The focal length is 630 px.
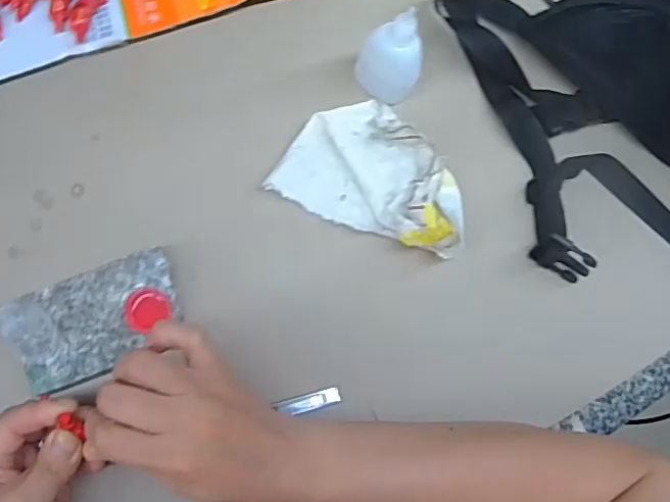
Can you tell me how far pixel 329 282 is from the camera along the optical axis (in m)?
0.421

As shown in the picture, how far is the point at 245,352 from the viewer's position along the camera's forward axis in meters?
0.412

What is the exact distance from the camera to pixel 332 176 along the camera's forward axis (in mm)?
437

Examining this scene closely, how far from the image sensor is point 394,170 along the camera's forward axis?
438 millimetres

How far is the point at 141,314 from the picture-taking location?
37.8cm

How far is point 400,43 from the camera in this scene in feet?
1.319

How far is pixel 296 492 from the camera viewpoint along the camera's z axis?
323mm

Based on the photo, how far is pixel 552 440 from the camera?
1.126 feet
